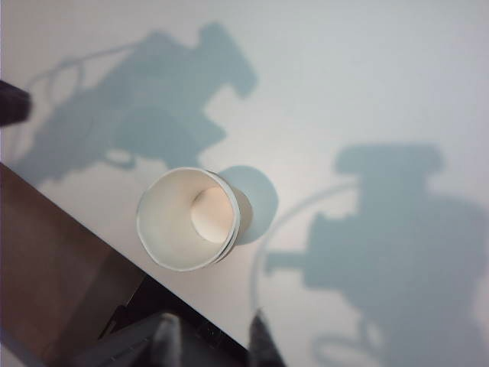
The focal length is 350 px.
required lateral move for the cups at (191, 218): left
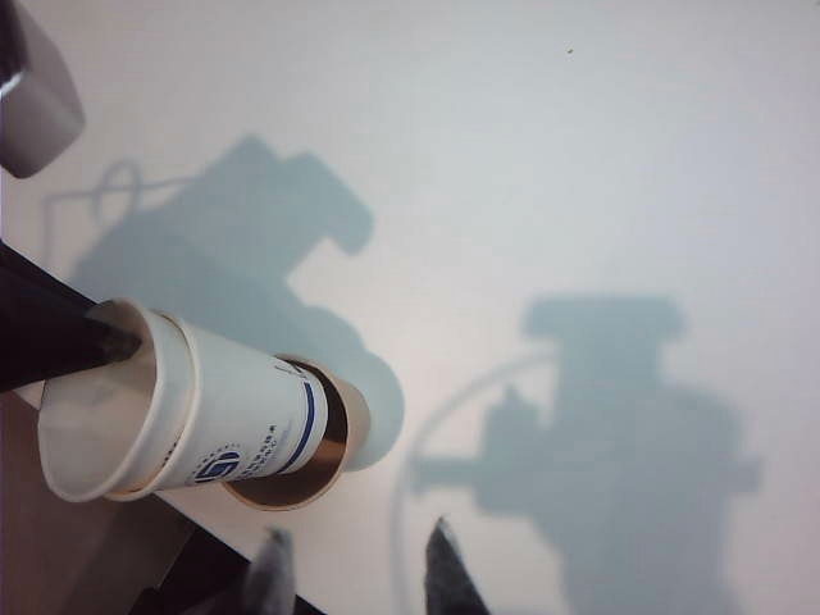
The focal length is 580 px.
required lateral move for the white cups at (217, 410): left
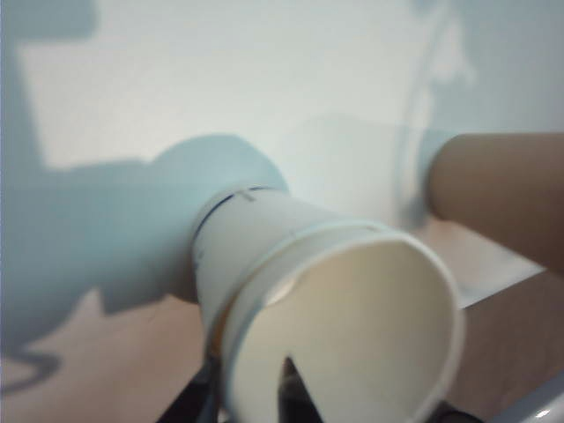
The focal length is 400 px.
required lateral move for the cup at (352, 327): right
